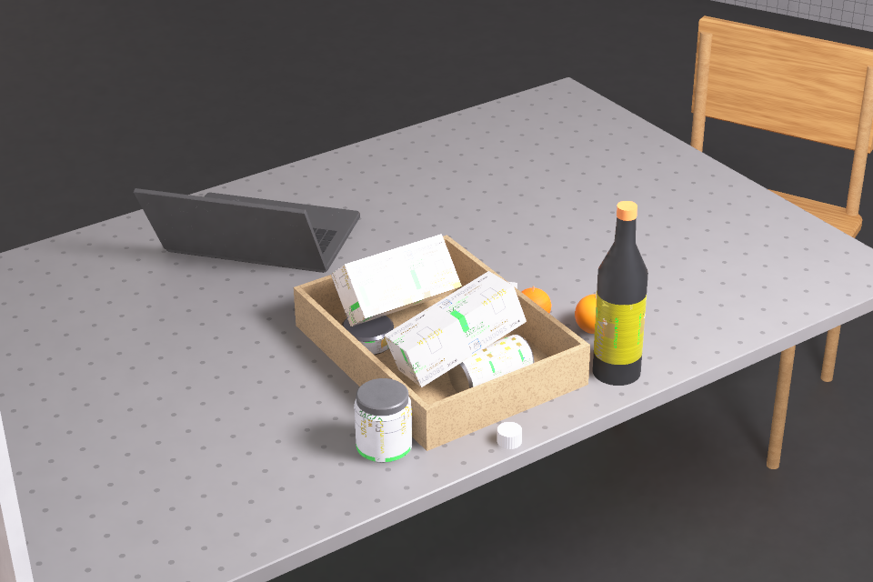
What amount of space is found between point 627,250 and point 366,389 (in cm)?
44.0

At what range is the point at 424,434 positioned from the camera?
7.653 ft

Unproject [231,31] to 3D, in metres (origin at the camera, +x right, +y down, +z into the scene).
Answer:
(-0.726, -0.920, 5.620)

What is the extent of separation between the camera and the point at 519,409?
7.926 feet

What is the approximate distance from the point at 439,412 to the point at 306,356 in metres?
0.321

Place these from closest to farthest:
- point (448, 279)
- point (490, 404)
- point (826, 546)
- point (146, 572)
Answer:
point (146, 572) → point (490, 404) → point (448, 279) → point (826, 546)

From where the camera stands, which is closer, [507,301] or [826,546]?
[507,301]

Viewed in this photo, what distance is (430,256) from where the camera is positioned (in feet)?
8.437

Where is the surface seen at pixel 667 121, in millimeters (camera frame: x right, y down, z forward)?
(726, -534, 4994)

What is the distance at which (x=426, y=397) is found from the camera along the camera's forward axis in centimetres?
244.9

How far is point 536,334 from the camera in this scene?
254.7 centimetres

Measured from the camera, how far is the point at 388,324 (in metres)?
2.559

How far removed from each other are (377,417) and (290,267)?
574 mm

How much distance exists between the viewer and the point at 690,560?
3292 millimetres

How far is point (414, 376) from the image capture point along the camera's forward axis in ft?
7.848

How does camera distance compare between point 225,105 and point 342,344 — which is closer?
point 342,344

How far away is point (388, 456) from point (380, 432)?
0.045 metres
